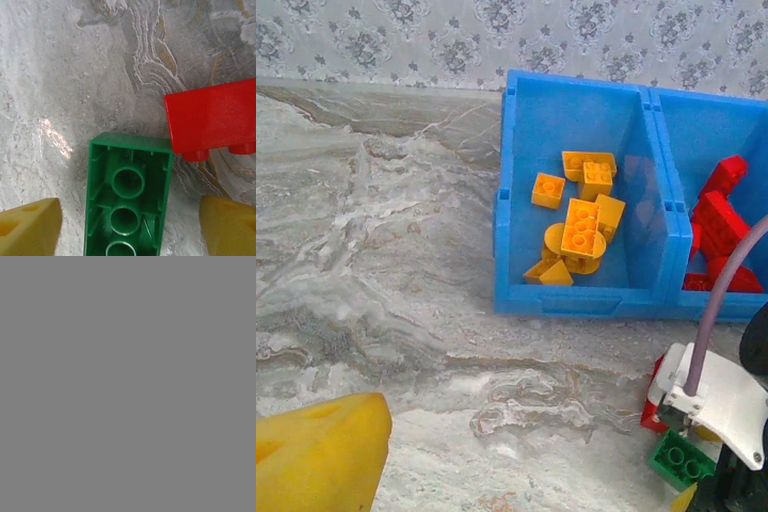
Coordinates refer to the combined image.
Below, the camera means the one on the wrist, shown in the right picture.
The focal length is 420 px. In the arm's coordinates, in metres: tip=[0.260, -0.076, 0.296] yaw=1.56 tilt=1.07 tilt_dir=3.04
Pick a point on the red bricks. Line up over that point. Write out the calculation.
Red bricks: at (721, 218)
Spot straight below the gripper: (516, 511)
Offset right in the picture: about 0.190 m
Offset up in the picture: about 0.266 m
Picture right, in the arm's axes = (cos(yaw), sin(yaw)) = (cos(1.56), sin(1.56)) = (0.011, 1.000)
Picture up, in the arm's axes = (-sin(yaw), cos(yaw)) = (-1.000, 0.011)
Move = offset right * picture right + offset up * picture up = 0.190 * (0.011, 1.000) + 0.266 * (-1.000, 0.011) = (-0.264, 0.193) m
Target = tip + move = (0.260, -0.076) + (-0.264, 0.193) = (-0.004, 0.117) m
Length of the move = sqrt((-0.264)^2 + 0.193^2) = 0.327 m
Lined up before moving (within 0.02 m)? 0.327 >= 0.02, so no
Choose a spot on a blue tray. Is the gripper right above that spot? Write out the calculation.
Blue tray: at (569, 294)
Spot straight below the gripper: (516, 511)
Offset right in the picture: about 0.029 m
Offset up in the picture: about 0.159 m
Picture right, in the arm's axes = (cos(yaw), sin(yaw)) = (cos(1.56), sin(1.56)) = (0.011, 1.000)
Picture up, in the arm's axes = (-sin(yaw), cos(yaw)) = (-1.000, 0.011)
Move = offset right * picture right + offset up * picture up = 0.029 * (0.011, 1.000) + 0.159 * (-1.000, 0.011) = (-0.159, 0.031) m
Target = tip + move = (0.260, -0.076) + (-0.159, 0.031) = (0.101, -0.045) m
Length of the move = sqrt((-0.159)^2 + 0.031^2) = 0.162 m
Lined up (within 0.02 m)? 0.162 >= 0.02, so no
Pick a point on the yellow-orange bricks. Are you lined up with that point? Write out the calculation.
Yellow-orange bricks: at (578, 221)
Spot straight below the gripper: (516, 511)
Offset right in the picture: about 0.036 m
Offset up in the picture: about 0.243 m
Picture right, in the arm's axes = (cos(yaw), sin(yaw)) = (cos(1.56), sin(1.56)) = (0.011, 1.000)
Picture up, in the arm's axes = (-sin(yaw), cos(yaw)) = (-1.000, 0.011)
Move = offset right * picture right + offset up * picture up = 0.036 * (0.011, 1.000) + 0.243 * (-1.000, 0.011) = (-0.243, 0.039) m
Target = tip + move = (0.260, -0.076) + (-0.243, 0.039) = (0.017, -0.037) m
Length of the move = sqrt((-0.243)^2 + 0.039^2) = 0.246 m
Lined up (within 0.02 m)? 0.246 >= 0.02, so no
